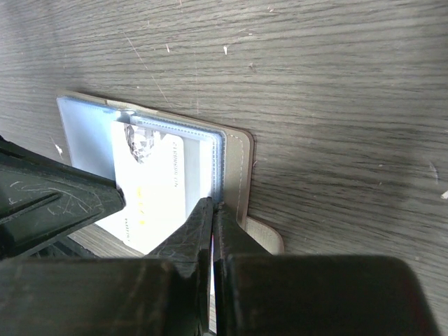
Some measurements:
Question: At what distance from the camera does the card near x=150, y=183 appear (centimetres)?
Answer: About 17.0 centimetres from the camera.

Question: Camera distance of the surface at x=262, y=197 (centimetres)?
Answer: Maybe 13.7 centimetres.

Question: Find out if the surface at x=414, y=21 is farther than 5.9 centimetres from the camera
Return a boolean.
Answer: True

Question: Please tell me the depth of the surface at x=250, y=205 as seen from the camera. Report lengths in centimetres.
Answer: 14.3 centimetres from the camera.

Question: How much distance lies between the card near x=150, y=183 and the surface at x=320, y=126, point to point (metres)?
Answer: It's about 0.099 metres.

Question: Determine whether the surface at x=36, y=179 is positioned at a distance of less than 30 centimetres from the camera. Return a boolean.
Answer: True

